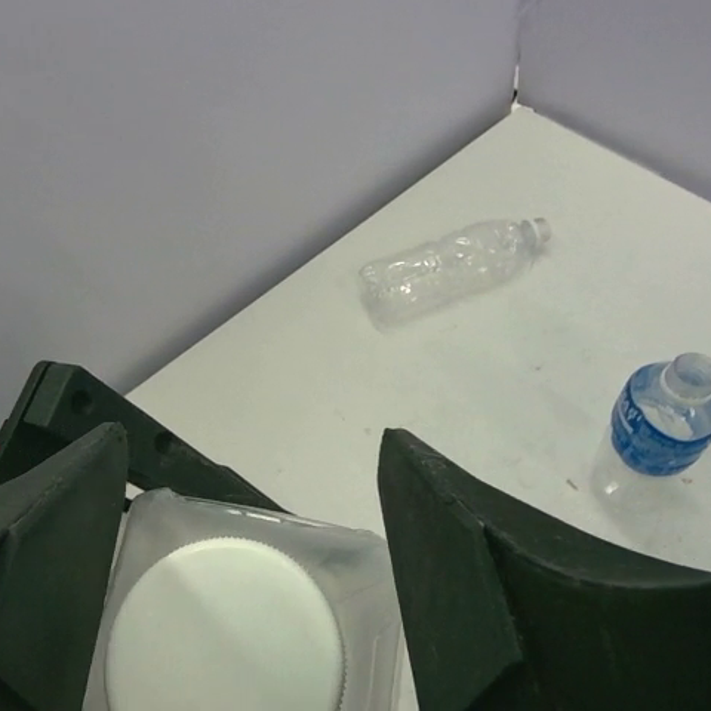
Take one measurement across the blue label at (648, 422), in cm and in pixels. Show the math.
Actual span ≈ 6.7 cm
Edge pixels: (620, 394), (691, 464)
Apparent span = √((691 - 620)² + (464 - 394)²) = 100 px
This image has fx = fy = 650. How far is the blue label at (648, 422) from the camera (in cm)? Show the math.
Depth = focal length × actual span / apparent span = 650 × 6.7 / 100 = 43.5 cm
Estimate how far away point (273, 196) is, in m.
0.714
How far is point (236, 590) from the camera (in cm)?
10.6
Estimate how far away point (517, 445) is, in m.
0.613
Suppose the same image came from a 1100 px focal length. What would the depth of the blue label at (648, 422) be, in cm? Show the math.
Depth = focal length × actual span / apparent span = 1100 × 6.7 / 100 = 73.7 cm
